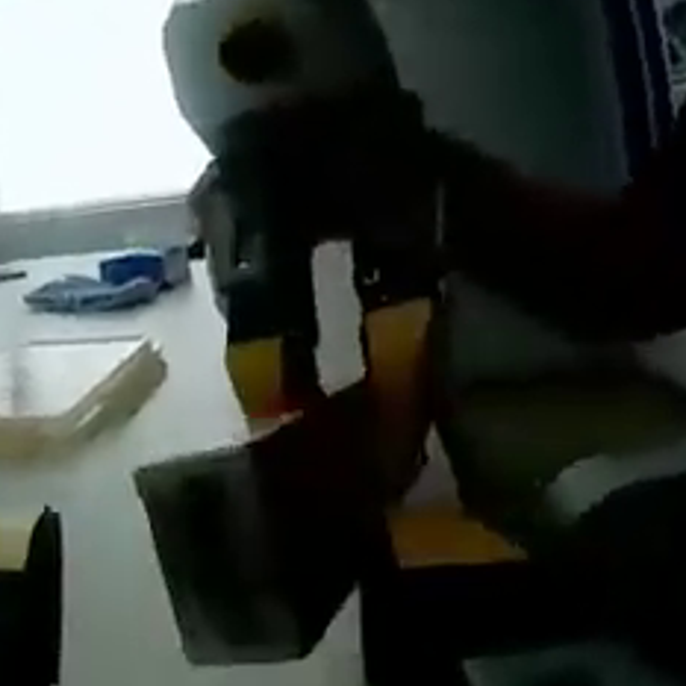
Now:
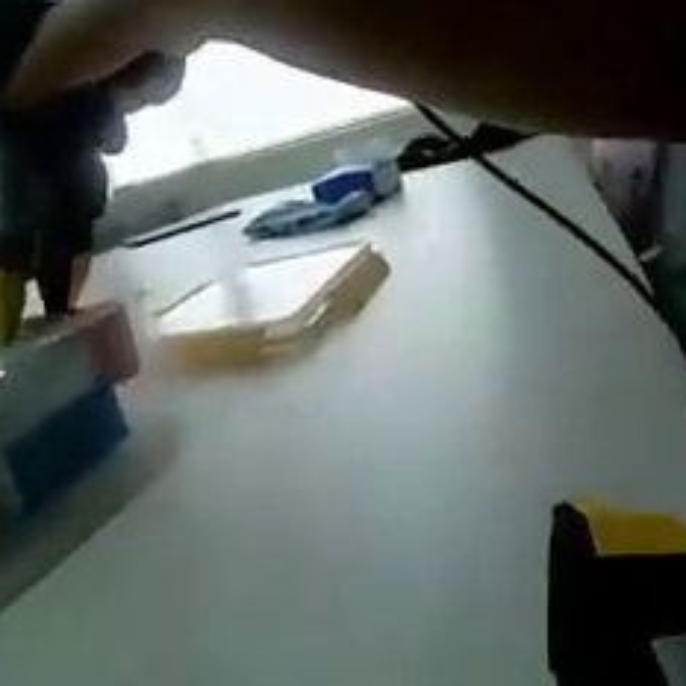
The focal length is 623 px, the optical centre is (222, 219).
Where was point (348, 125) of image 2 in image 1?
[144, 200]
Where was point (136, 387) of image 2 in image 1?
out of view
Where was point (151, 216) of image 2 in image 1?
out of view
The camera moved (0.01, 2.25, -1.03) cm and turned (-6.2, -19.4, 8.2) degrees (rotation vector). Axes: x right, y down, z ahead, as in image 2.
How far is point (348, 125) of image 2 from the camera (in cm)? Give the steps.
In image 1: (144, 200)
Lens distortion: small
Without the rotation = (144, 200) rotated by (6.2, 19.4, -8.2) degrees = (350, 127)
Parallax in x = 350 - 348 = 2 px, too small to triangulate
Depth by eye ≈ 235.1 cm
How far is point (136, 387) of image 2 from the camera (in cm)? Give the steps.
In image 1: out of view, so can't triangulate
Depth by eye ≈ 39.4 cm
